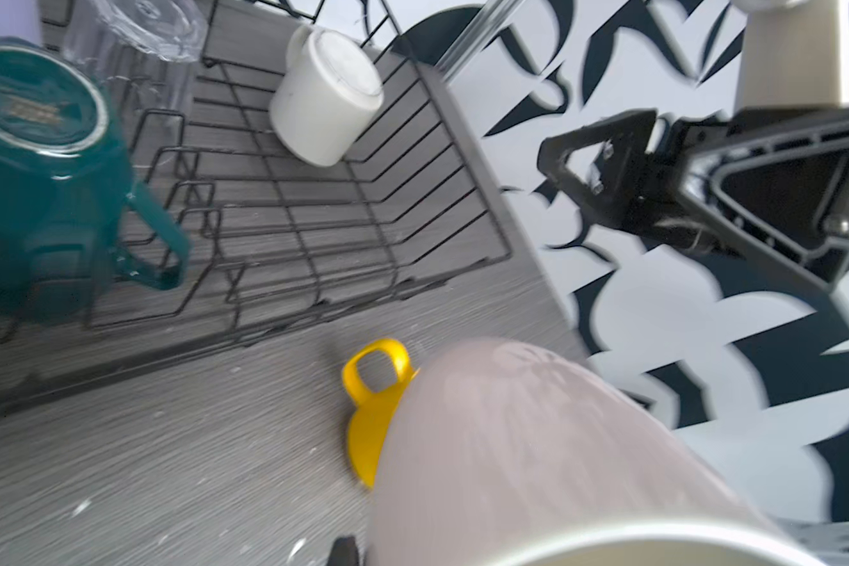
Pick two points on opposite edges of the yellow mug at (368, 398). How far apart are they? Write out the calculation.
True size ≈ 9.6 cm
Edge pixels: (348, 451), (391, 339)
Size in pixels = √((391 - 348)² + (451 - 339)²) = 120 px
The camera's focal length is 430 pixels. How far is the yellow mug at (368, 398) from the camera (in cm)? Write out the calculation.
Depth = focal length × true size / size in pixels = 430 × 9.6 / 120 = 34.4 cm
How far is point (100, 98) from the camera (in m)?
0.18
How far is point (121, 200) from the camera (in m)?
0.20
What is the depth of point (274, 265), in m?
0.38
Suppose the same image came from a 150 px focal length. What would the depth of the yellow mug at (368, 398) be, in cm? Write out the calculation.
Depth = focal length × true size / size in pixels = 150 × 9.6 / 120 = 12.0 cm
